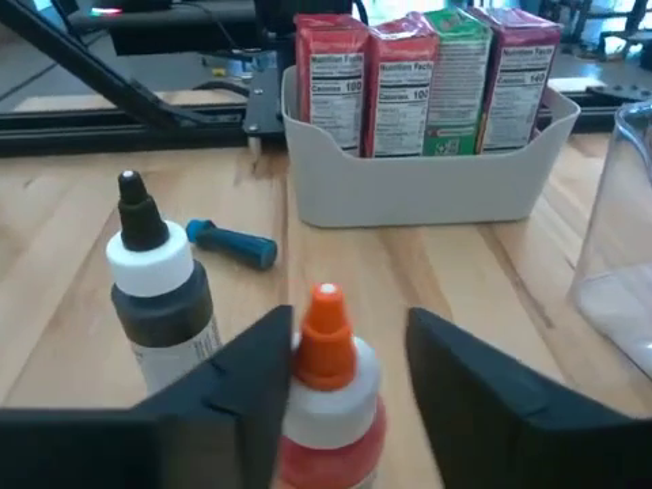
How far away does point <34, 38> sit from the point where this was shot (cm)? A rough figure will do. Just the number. 36
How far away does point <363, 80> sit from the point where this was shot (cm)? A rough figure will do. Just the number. 29
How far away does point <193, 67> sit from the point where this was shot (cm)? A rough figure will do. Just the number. 74
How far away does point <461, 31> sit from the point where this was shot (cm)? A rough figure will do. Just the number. 29
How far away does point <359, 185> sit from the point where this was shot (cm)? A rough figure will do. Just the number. 30
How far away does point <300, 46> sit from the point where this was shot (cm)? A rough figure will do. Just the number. 28
